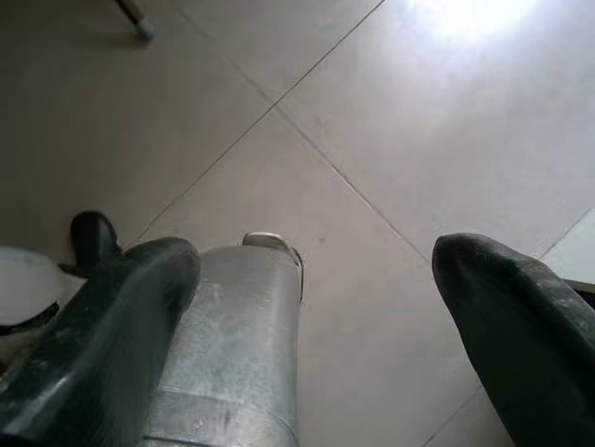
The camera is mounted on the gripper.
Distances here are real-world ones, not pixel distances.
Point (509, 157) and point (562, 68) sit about 18 cm from each other.
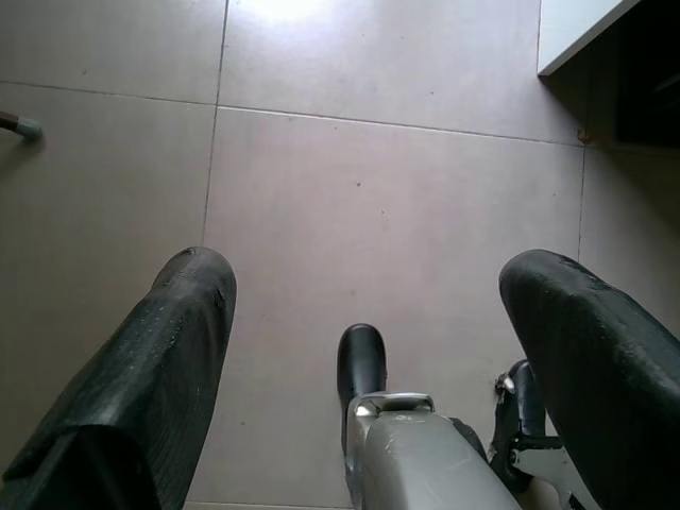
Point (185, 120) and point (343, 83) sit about 25 cm from each other.
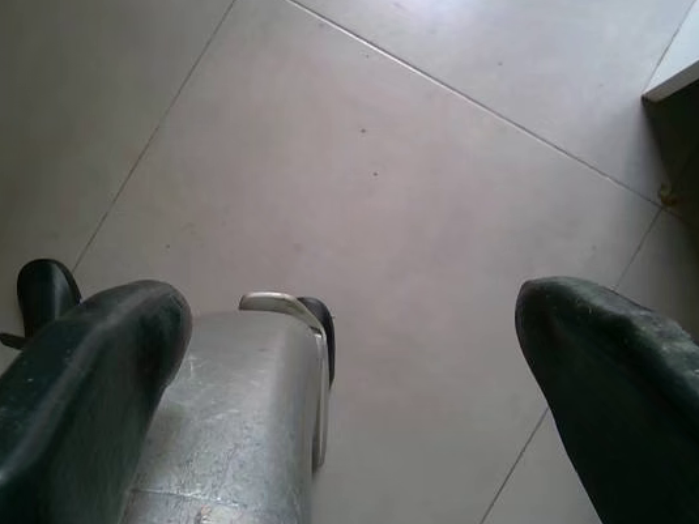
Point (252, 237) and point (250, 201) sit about 4 cm from each other.
